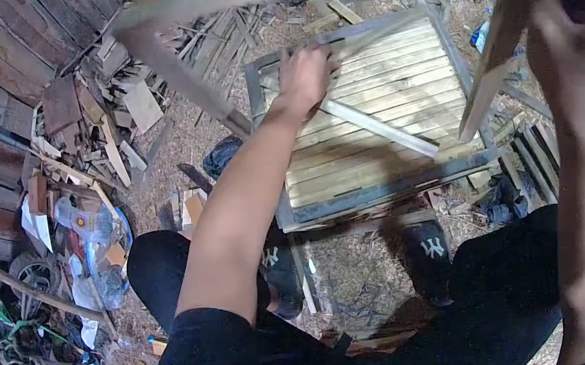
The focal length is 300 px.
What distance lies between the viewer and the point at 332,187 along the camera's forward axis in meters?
0.495

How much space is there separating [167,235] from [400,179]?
395mm

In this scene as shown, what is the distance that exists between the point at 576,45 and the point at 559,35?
12mm

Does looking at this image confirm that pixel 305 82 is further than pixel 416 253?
No

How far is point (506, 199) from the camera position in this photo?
2.023ft

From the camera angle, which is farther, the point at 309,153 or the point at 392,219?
the point at 392,219

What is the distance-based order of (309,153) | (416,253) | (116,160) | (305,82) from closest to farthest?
(305,82)
(309,153)
(416,253)
(116,160)

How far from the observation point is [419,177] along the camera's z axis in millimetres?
455

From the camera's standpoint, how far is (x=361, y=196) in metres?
0.478

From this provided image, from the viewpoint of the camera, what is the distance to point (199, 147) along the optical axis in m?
1.039

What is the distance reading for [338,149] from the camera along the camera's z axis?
500 millimetres

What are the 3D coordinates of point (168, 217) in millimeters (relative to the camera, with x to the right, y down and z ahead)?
(-467, 135, 1041)

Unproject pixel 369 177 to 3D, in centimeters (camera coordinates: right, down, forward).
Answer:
(12.6, -0.8, 48.0)

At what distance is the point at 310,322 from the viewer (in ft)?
2.597

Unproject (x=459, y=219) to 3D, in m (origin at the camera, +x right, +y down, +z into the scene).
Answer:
(0.437, 0.107, 0.705)

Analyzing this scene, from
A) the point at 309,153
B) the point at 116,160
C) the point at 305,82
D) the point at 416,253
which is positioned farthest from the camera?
the point at 116,160

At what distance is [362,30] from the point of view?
50.9 centimetres

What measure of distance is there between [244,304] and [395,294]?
0.569 metres

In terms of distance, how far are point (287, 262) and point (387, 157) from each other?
0.443 m

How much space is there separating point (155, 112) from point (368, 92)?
3.144 feet

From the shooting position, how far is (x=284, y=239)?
31.67 inches

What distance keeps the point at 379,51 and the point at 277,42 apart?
2.026 feet
